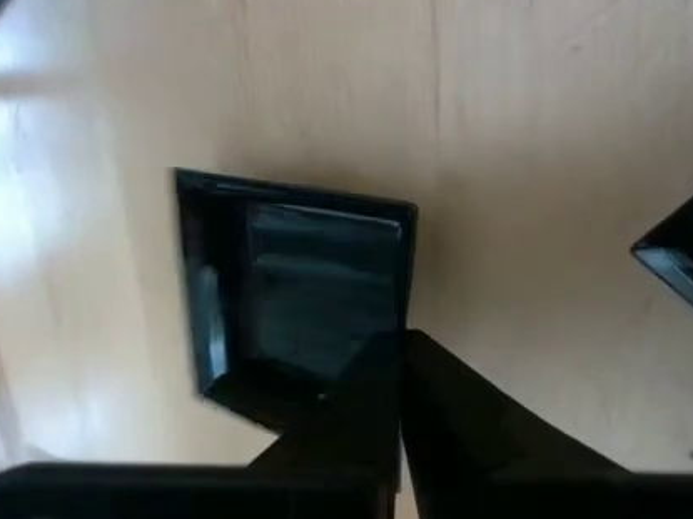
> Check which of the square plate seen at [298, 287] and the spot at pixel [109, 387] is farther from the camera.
The more distant is the spot at pixel [109, 387].
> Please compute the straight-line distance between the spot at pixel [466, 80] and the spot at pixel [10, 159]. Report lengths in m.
approx 0.152 m
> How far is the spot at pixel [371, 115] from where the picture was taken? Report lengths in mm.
Estimated at 117 mm.
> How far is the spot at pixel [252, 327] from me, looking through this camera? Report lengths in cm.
13.8 cm, roughly.
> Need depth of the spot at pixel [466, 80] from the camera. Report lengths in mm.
107 mm from the camera.
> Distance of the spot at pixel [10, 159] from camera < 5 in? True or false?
false
